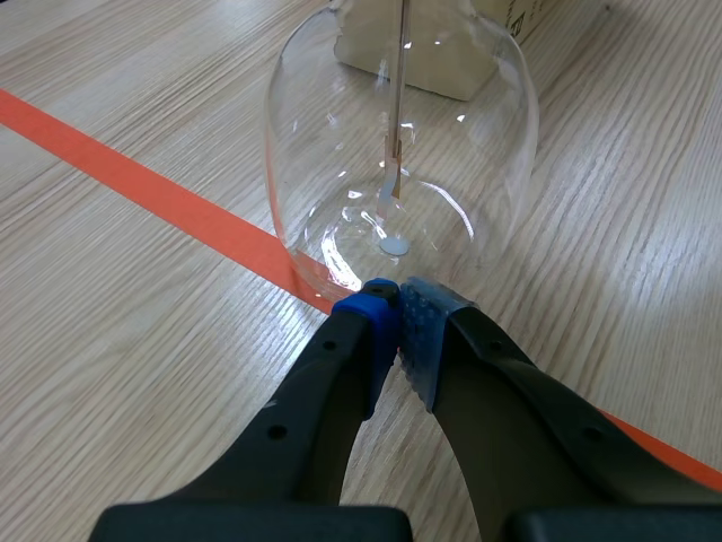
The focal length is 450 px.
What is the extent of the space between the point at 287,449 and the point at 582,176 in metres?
0.202

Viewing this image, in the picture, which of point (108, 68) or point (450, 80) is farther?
point (108, 68)

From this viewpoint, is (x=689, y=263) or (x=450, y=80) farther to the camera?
(x=450, y=80)

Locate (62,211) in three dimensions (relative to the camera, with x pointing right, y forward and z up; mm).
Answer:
(-146, 212, 33)

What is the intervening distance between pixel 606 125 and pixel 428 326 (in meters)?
0.184

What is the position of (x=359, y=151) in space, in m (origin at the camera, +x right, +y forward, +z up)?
(-0.003, 0.226, 0.065)

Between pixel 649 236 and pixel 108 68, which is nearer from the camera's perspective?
pixel 649 236

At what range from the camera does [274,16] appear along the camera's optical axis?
0.308 metres

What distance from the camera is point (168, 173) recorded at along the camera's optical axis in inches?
8.85

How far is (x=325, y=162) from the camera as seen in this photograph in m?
0.222

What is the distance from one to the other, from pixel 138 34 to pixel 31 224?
170 mm

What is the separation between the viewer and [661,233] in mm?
196

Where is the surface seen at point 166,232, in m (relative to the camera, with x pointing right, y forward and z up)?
(-0.091, 0.204, 0.022)

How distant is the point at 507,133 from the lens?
0.232 m

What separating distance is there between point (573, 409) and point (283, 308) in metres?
0.121

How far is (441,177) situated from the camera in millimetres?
216

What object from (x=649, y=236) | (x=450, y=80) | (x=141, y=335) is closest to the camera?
(x=141, y=335)

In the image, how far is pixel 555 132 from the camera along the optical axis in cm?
23.4

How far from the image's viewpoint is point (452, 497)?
14.0 cm

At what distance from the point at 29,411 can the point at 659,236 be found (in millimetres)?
263

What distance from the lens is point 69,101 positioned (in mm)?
261

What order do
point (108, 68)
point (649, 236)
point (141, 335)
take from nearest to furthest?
point (141, 335) < point (649, 236) < point (108, 68)

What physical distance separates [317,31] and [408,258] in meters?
0.193
